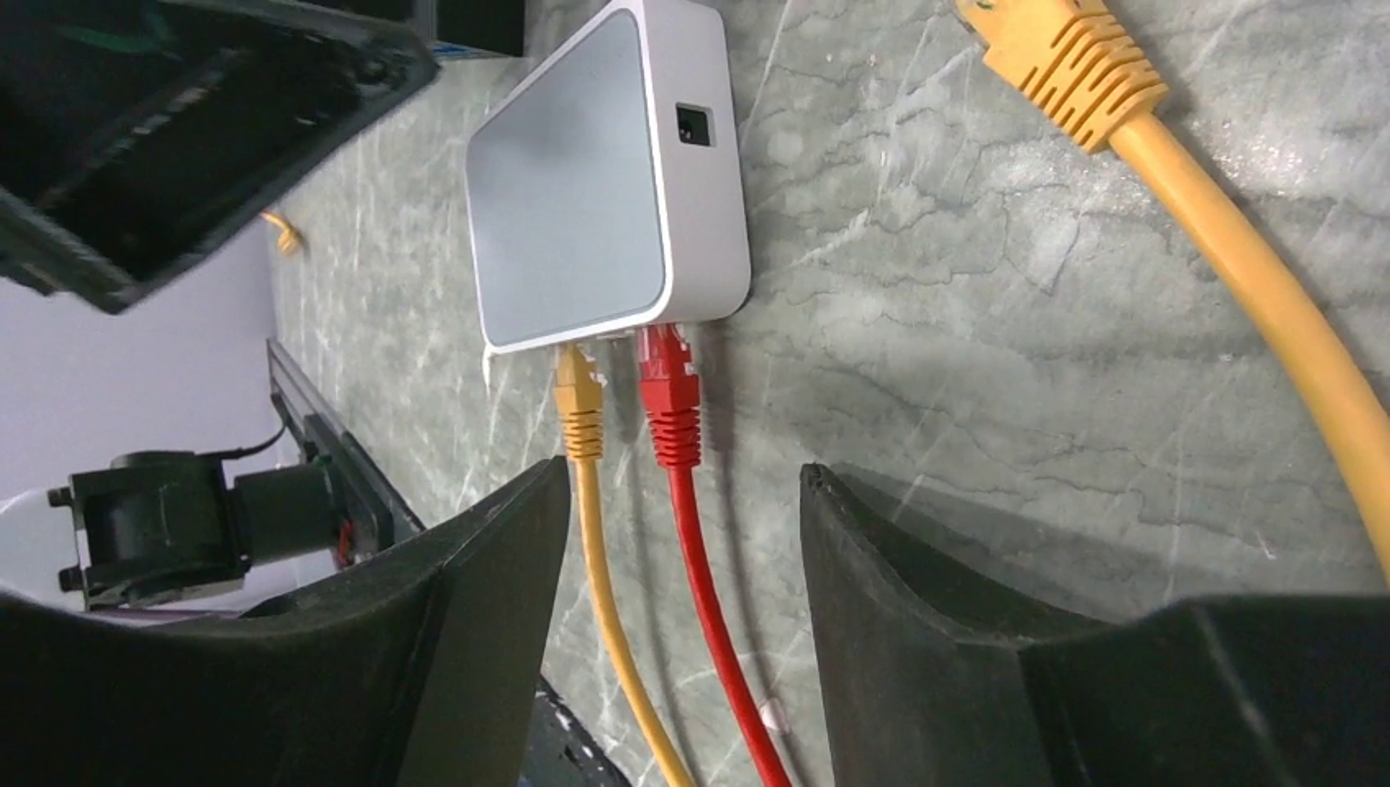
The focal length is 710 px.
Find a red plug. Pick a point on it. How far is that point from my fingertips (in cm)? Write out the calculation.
Where the fingertips would meet: at (680, 480), depth: about 14.9 cm
Red plug: at (667, 386), depth: about 16.5 cm
Forward = object depth - fingertip depth = 16.5 - 14.9 = 1.6 cm
Right of the fingertips: about -0.4 cm
Down from the fingertips: about -2.0 cm
Straight-line distance = sqrt(forward^2 + right^2 + down^2) = sqrt(1.6^2 + (-0.4)^2 + (-2.0)^2) = 2.6 cm
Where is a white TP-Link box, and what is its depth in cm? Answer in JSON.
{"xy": [600, 171], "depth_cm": 16.2}
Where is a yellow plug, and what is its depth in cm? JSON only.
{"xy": [1064, 53], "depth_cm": 9.4}
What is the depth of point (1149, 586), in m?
0.10
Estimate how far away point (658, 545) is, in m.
0.20
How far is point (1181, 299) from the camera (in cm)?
9.6
